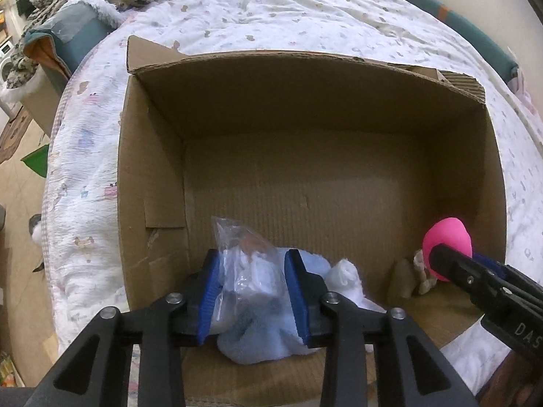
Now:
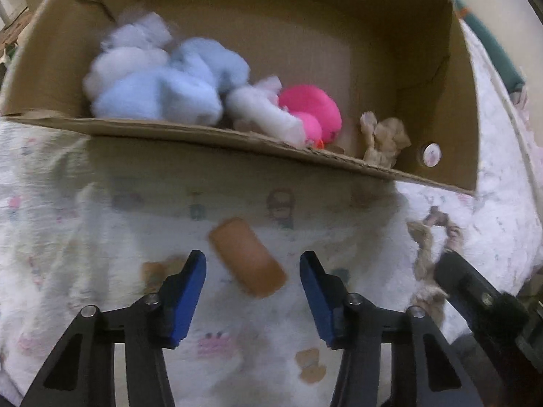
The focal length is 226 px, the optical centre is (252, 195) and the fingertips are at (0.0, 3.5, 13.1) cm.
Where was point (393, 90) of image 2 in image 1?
[434, 204]
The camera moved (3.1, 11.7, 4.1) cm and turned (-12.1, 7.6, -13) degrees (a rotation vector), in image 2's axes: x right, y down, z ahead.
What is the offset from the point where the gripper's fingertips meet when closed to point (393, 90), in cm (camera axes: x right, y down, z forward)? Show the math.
Match in image 1: (434, 204)
Lens distortion: too large to triangulate
Estimated depth ~ 18.2 cm
Right of the camera ~ 14.5 cm
Down from the camera ~ -10.9 cm
From the fingertips = (right, down, depth) - fingertips = (14.5, -10.9, 18.2) - (0.0, 3.5, 13.1) = (14.5, -14.4, 5.1) cm
If I closed now, would that point be between the fingertips? no
